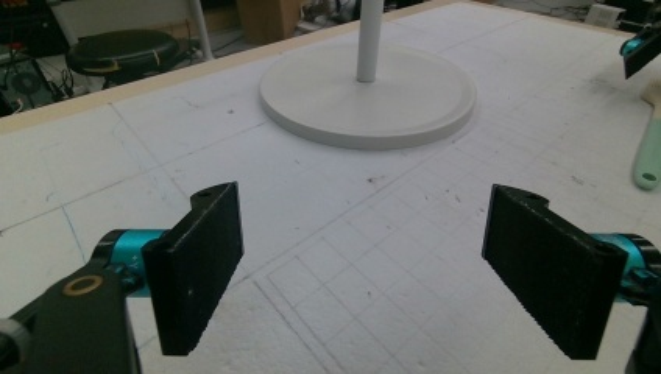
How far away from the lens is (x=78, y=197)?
0.23 meters

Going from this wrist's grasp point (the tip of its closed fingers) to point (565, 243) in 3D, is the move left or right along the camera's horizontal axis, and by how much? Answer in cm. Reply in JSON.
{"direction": "right", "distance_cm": 4.0}

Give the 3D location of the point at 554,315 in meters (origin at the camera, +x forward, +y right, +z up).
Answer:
(0.075, 0.050, -0.029)

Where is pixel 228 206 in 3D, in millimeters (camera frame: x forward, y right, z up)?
(96, -29, -5)

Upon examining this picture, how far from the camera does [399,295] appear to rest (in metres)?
0.17

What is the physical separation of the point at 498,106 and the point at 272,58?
26.6 cm

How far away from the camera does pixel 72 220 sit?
210 millimetres

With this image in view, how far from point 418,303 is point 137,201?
7.35 inches

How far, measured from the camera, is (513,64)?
0.41 m

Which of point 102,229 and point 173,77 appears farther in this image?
point 173,77

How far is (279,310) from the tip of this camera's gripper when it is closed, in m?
0.08

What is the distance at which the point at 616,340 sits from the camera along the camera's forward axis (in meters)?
0.15

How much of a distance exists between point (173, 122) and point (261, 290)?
200 mm

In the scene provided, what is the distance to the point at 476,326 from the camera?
0.16m

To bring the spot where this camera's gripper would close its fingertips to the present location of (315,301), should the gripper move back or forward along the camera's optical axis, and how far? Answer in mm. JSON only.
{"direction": "forward", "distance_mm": 56}

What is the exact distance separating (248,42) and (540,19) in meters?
2.24

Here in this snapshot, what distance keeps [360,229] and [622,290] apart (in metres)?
0.14

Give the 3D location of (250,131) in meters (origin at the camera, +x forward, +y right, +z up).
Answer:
(0.290, -0.069, 0.048)

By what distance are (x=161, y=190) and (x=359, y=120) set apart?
160mm

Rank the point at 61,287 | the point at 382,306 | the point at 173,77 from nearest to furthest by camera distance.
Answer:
1. the point at 61,287
2. the point at 382,306
3. the point at 173,77

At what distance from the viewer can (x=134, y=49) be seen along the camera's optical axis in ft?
3.22

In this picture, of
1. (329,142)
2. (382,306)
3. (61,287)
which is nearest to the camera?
(61,287)

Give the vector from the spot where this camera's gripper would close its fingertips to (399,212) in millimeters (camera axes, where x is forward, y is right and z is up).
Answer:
(104, 35, -9)

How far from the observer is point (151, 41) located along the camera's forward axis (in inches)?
40.81

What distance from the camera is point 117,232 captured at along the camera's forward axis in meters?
0.08

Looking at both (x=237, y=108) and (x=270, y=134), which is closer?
(x=270, y=134)

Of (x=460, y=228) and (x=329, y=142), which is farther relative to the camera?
(x=329, y=142)
